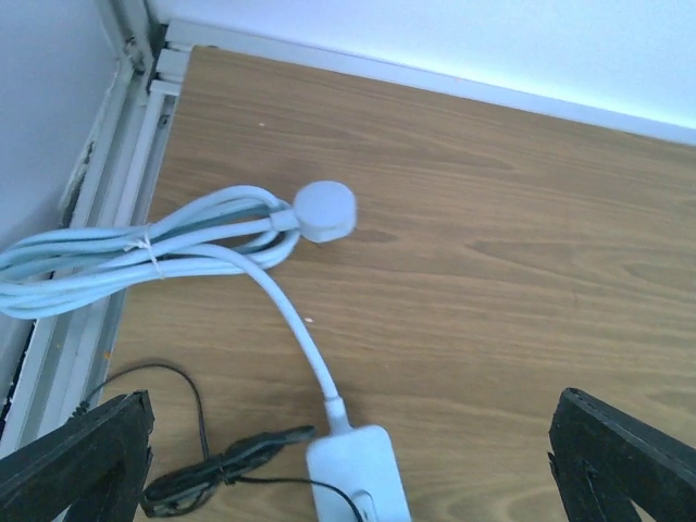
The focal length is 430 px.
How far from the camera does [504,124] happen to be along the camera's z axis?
33.3 cm

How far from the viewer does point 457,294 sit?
0.921 ft

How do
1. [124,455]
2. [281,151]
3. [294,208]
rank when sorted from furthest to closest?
[281,151] → [294,208] → [124,455]

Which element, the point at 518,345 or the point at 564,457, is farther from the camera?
the point at 518,345

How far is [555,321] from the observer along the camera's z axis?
0.943ft

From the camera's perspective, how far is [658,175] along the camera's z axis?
0.347m

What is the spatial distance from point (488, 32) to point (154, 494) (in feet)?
1.186

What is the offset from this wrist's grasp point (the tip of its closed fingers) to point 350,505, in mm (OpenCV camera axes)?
(1, 79, 105)

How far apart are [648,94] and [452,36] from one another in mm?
181

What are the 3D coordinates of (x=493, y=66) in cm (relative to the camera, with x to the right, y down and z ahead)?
(12.0, -16.2, 34.5)

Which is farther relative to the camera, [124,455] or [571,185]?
[571,185]

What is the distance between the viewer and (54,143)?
0.251 m

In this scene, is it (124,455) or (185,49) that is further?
(185,49)

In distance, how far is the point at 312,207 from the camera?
0.792 feet

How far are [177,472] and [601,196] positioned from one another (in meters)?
0.343

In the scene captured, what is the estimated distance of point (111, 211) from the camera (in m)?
0.267

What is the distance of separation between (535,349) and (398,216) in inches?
4.94

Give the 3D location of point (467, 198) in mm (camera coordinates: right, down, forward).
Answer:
(86, -48, 305)

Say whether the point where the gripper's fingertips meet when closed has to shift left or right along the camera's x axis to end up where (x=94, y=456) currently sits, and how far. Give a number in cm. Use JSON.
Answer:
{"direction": "left", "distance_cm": 4.5}

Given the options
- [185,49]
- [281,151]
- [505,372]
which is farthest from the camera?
[185,49]

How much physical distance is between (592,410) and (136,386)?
22.2 centimetres

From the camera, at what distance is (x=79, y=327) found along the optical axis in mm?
239

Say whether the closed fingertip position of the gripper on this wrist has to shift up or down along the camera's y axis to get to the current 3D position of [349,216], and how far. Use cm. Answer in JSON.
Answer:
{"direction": "up", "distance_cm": 6.2}

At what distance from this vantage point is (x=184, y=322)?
244 mm

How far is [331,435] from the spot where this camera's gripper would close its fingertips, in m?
0.131

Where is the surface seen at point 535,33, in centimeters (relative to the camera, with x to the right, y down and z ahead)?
(13.9, -17.1, 31.1)

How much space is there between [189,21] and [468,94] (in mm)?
224
